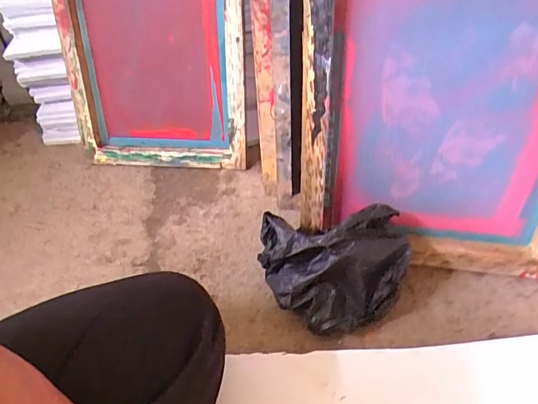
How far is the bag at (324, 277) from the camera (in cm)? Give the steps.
Edges: (257, 257), (410, 257)
True size ~ 22.3 cm
Size in pixels = 410 - 257 = 153 px
Focal length ~ 440 px
Distance = focal length * true size / size in pixels = 440 * 22.3 / 153 = 64.1 cm
